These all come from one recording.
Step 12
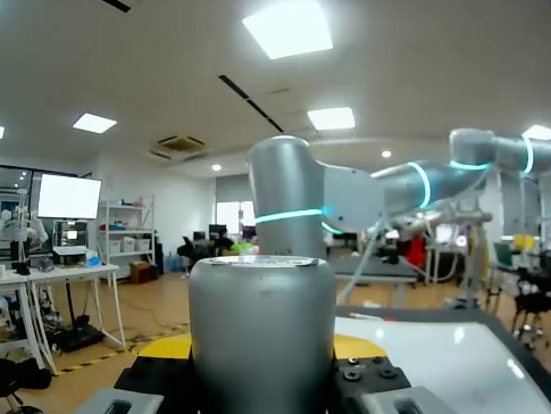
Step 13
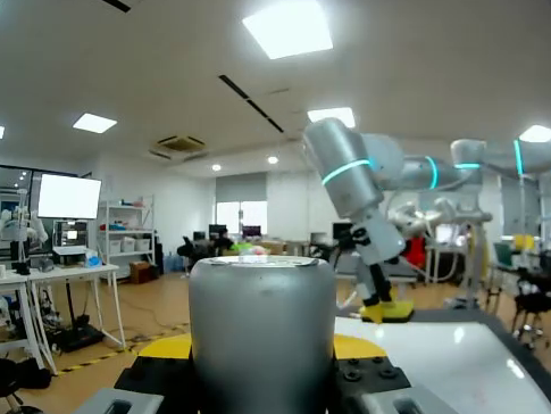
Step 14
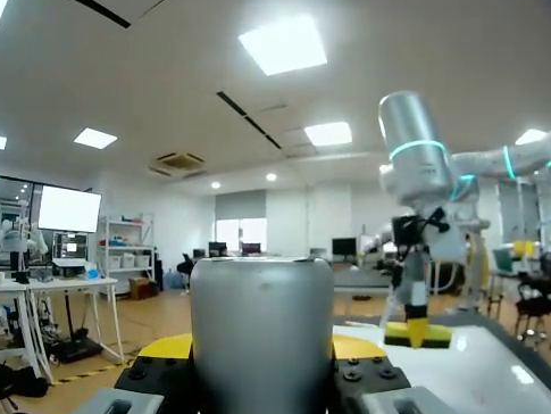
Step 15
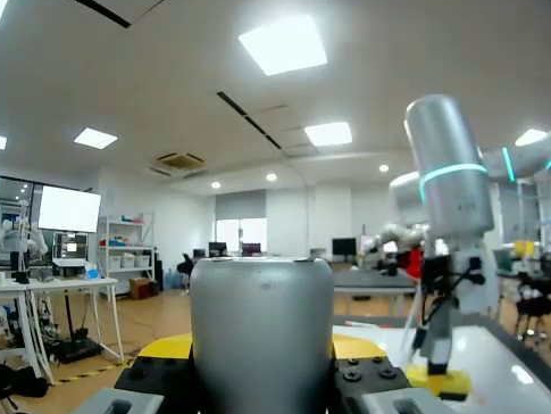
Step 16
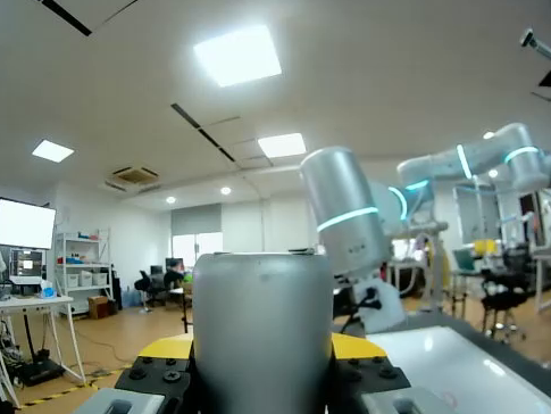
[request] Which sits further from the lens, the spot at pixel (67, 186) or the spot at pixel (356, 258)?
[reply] The spot at pixel (67, 186) lies farther out.
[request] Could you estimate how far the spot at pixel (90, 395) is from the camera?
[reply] Around 0.92 m.
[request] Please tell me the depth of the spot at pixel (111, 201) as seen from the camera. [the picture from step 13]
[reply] Its depth is about 3.83 m.
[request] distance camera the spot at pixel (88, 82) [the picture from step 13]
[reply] 1.82 m.
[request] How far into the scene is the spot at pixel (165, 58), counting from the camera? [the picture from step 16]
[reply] Its depth is about 1.63 m.
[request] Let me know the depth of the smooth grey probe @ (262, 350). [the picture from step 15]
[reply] The smooth grey probe @ (262, 350) sits about 0.06 m away.
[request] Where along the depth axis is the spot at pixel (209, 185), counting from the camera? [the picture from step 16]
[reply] 4.57 m from the camera.
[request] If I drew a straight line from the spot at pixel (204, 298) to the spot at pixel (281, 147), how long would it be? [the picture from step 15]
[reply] I get 3.93 m.
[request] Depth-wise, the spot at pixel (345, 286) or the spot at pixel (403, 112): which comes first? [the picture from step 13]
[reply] The spot at pixel (403, 112) sits closer.
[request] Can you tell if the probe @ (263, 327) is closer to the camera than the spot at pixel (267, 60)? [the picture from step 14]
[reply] Yes
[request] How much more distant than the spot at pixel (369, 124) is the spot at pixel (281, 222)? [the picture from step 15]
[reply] Something like 2.29 m.
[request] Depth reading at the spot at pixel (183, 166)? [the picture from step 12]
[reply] I'd say 5.14 m.
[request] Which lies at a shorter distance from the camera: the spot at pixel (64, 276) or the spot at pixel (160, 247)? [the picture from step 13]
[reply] The spot at pixel (64, 276) is nearer the lens.
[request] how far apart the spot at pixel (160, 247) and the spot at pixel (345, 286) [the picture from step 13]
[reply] Somewhere around 3.74 m.
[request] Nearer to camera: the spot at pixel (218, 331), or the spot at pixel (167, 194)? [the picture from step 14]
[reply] Pretty sure it's the spot at pixel (218, 331).
